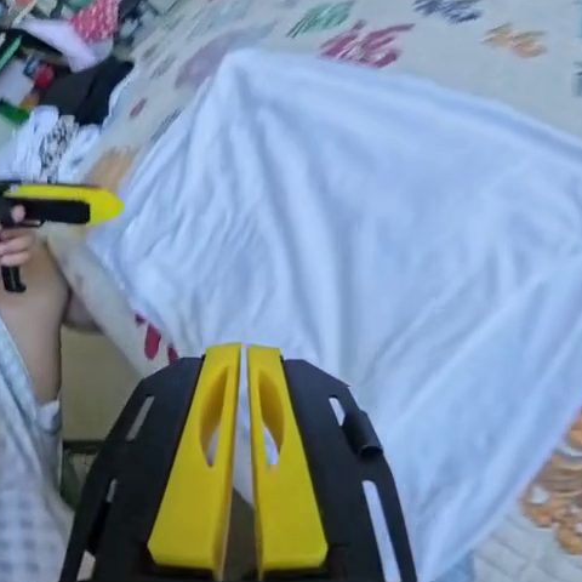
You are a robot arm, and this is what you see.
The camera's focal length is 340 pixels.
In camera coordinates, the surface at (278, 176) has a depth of 0.31 meters.
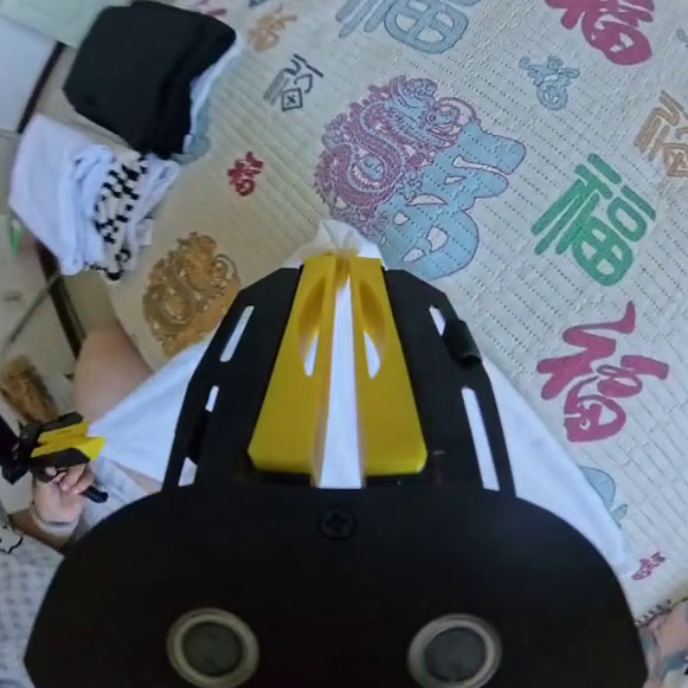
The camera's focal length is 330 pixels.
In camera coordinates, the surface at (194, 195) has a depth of 0.31 meters.
